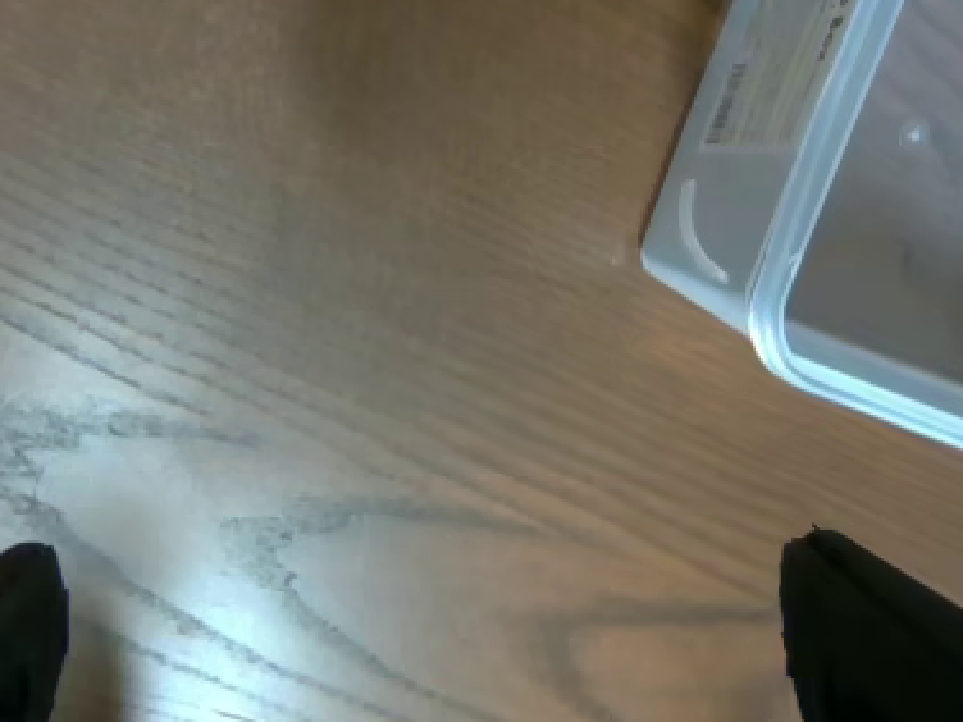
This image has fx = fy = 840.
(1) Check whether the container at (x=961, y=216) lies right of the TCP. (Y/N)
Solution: Y.
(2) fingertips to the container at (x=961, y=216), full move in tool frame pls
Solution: 19.2 cm to the right, 4.3 cm down and 22.1 cm forward.
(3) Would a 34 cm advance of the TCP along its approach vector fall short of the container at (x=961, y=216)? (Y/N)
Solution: N.
